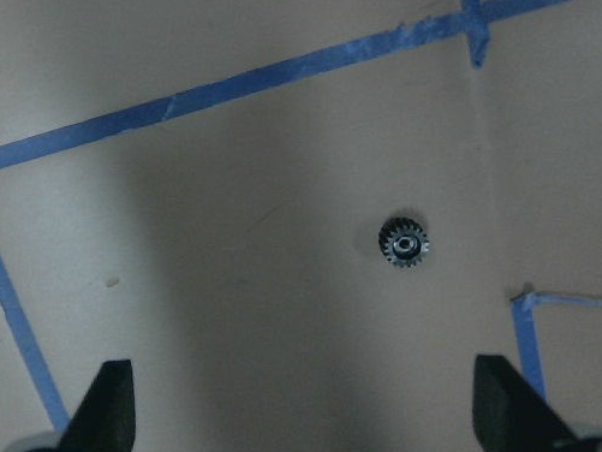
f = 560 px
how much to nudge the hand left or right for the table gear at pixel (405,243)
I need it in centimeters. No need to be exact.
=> right by 6
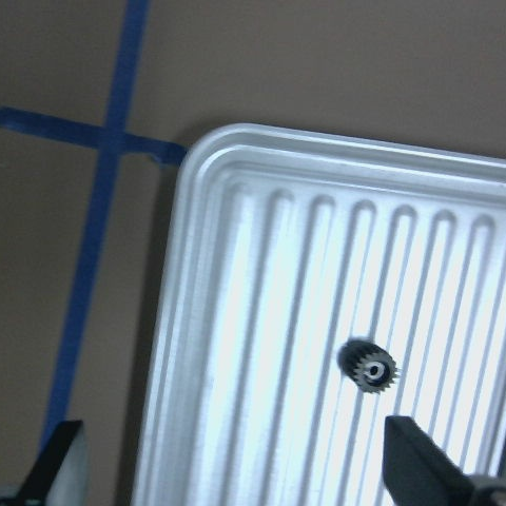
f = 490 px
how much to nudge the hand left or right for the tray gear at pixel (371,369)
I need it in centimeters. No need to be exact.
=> right by 7
